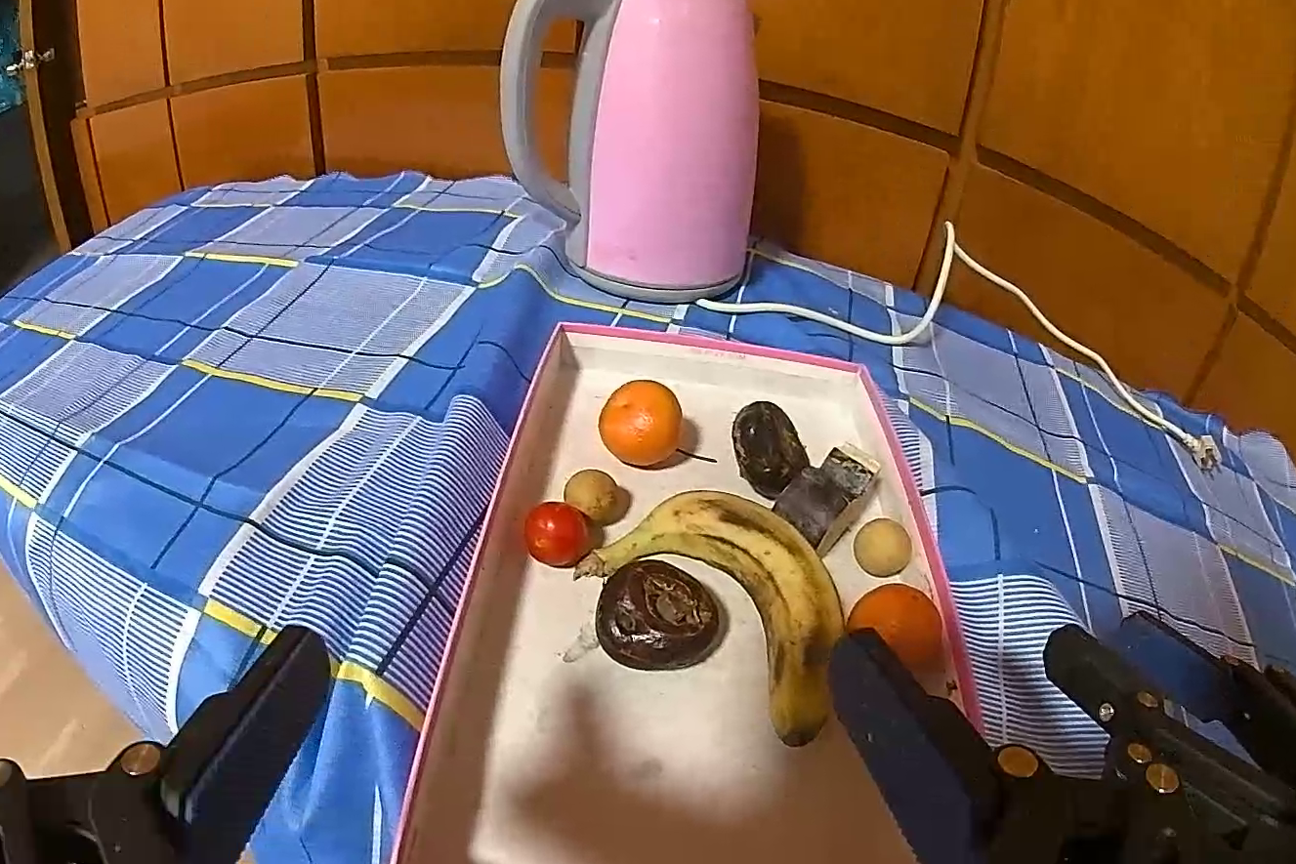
From this photo, how wide is the red tomato? Report lengths in centimeters. roughly 2.6 cm
Which is farther from the spot the photo was taken from, the pink-rimmed white tray or the red tomato? the red tomato
If I'm looking through this camera, how far away is the banana? Report lengths in centimeters. roughly 23.6 cm
In three-dimensional space, how far apart are the red tomato at pixel (558, 537) and the pink-rimmed white tray at pixel (601, 801)? Report lengths in centimeters. roughly 10.3 cm
Say the depth of the pink kettle. Report lengths in centimeters. roughly 38.1 cm
